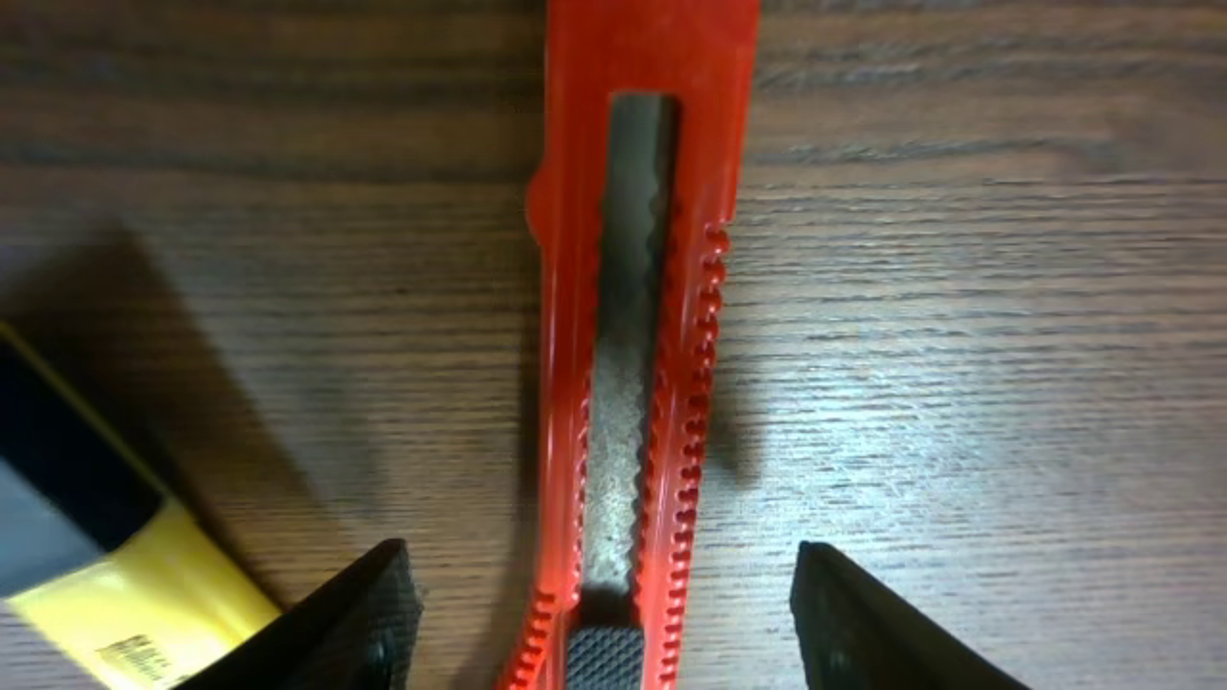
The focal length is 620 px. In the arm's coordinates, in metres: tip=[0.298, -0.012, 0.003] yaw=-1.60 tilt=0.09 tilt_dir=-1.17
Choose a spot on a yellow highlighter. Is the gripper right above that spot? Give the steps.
Yellow highlighter: pixel (121, 581)
Spot straight below the gripper: (603, 541)
Offset right in the picture: about -0.069 m
Offset up in the picture: about 0.003 m
Picture right, in the arm's axes = (cos(yaw), sin(yaw)) = (cos(-1.60), sin(-1.60)) = (-0.029, -1.000)
Picture up, in the arm's axes = (-sin(yaw), cos(yaw)) = (1.000, -0.029)
Move = offset right * picture right + offset up * picture up = -0.069 * (-0.029, -1.000) + 0.003 * (1.000, -0.029) = (0.005, 0.069) m
Goal = tip + move = (0.298, -0.012) + (0.005, 0.069) = (0.303, 0.057) m
Length of the move = sqrt(0.005^2 + 0.069^2) = 0.069 m
Lined up (within 0.02 m)? 0.069 >= 0.02, so no
